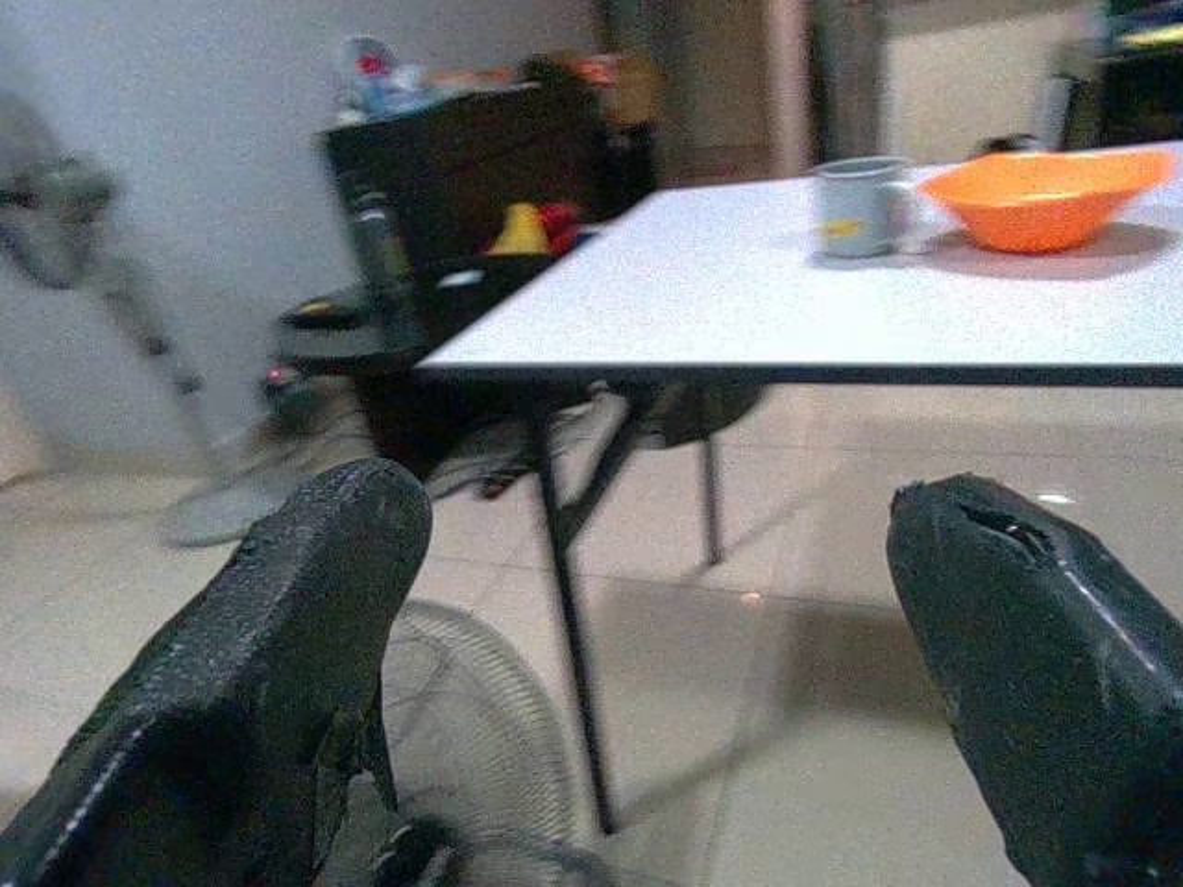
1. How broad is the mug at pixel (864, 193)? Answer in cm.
7.7 cm
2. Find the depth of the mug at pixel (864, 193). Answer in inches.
25.4 in
